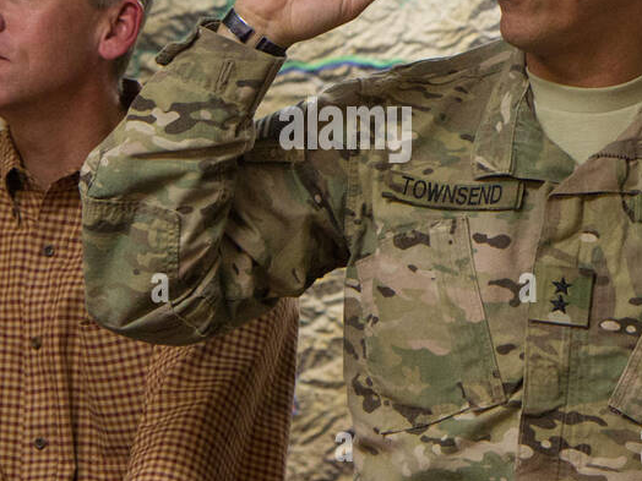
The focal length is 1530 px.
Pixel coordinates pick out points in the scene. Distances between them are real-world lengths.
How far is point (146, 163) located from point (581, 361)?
45 cm

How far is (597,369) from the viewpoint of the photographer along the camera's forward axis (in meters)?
1.44

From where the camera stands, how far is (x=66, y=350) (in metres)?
1.78

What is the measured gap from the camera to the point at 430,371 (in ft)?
4.79

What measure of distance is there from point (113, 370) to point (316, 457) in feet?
3.77

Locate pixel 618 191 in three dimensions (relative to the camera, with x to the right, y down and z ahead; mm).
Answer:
(286, -47, 1466)

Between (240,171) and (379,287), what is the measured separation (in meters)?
0.18

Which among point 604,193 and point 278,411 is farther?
point 278,411

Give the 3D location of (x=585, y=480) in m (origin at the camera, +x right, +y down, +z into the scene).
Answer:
(0.24, 0.22, 1.42)

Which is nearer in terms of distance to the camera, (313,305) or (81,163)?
(81,163)

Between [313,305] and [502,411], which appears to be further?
[313,305]

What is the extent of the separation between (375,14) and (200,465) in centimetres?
142

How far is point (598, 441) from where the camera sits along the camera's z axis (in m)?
1.43

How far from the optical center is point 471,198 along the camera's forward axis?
4.90 ft

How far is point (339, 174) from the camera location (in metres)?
1.53

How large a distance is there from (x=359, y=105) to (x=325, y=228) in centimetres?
13

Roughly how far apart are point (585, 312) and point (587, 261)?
51 mm

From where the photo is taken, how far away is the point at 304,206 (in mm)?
1524

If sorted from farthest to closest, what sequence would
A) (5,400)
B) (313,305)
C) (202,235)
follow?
(313,305) > (5,400) > (202,235)

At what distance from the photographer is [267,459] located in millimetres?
1760

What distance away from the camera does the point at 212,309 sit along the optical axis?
57.5 inches

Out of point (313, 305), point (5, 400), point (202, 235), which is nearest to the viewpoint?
point (202, 235)

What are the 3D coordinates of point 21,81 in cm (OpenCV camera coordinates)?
(-35, -19, 178)
